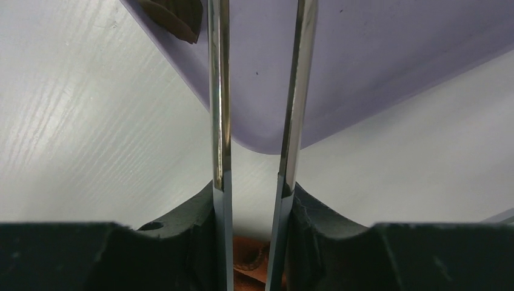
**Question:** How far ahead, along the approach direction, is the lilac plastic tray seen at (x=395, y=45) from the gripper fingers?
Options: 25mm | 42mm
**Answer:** 42mm

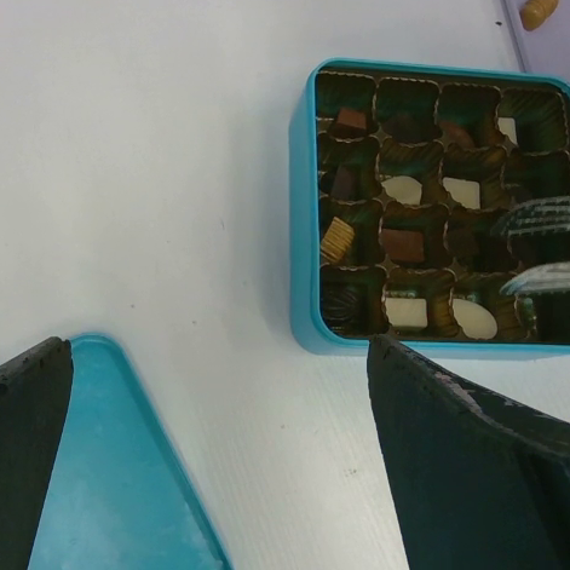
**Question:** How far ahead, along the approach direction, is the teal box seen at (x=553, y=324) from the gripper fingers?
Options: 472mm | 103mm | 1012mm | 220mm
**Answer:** 103mm

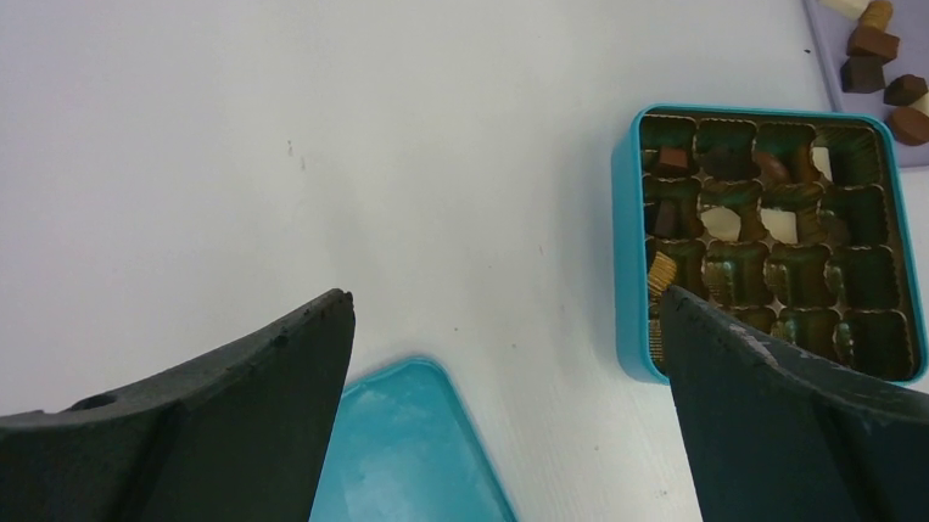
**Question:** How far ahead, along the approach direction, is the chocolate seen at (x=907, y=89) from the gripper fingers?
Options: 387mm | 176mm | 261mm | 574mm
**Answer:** 261mm

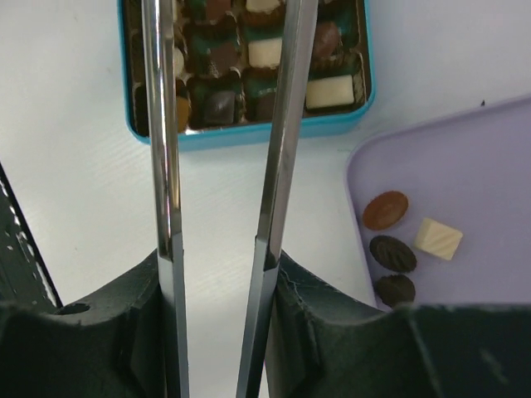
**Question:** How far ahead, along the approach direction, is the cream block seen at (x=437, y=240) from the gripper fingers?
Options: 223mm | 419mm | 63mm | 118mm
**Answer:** 63mm

